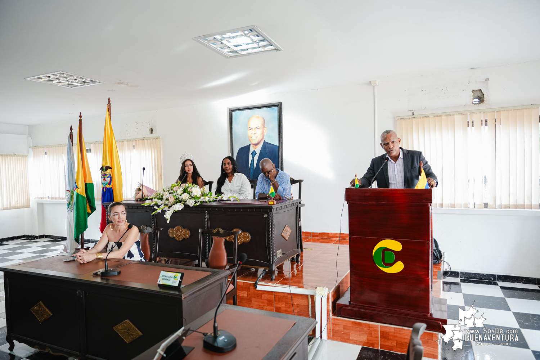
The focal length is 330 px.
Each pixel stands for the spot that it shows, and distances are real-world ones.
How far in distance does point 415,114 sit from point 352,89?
43.2 inches

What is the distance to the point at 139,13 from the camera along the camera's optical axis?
296 centimetres

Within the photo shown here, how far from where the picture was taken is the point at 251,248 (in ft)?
12.3

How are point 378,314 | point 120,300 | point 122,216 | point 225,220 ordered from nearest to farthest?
point 120,300 → point 378,314 → point 122,216 → point 225,220

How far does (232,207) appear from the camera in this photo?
3816 mm

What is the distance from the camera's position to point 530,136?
4469mm

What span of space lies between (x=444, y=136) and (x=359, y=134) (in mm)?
1254

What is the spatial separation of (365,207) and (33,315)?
2868 millimetres

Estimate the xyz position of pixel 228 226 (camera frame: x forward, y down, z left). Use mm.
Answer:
(3889, 544, 485)

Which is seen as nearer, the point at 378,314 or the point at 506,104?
the point at 378,314

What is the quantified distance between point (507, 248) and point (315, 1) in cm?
426

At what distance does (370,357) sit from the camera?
8.97 ft

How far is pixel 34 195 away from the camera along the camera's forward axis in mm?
8859

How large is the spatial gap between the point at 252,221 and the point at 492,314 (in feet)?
9.00

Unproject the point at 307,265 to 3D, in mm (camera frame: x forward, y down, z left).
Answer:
(4270, 1099, -486)

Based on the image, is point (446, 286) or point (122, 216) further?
point (446, 286)

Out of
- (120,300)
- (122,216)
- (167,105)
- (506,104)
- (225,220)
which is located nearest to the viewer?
(120,300)

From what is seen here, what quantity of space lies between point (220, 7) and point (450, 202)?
4171 mm

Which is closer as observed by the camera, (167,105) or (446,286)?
(446,286)

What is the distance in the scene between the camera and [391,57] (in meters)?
4.27

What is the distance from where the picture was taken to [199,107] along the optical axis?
22.7ft

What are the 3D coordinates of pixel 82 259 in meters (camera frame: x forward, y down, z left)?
(2.84, 0.68, 1.61)

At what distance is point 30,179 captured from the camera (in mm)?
8898
